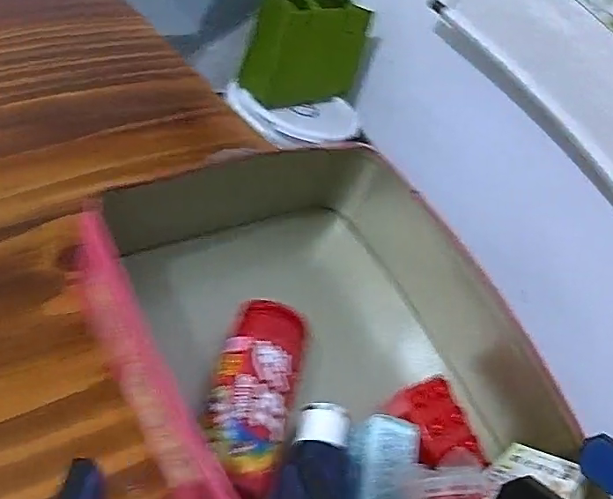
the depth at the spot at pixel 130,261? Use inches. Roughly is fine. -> approximately 10 in
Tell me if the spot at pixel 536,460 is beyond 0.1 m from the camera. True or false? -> true
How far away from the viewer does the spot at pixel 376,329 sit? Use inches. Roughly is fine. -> approximately 12 in
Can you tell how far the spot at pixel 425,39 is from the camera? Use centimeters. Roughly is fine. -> approximately 121 cm
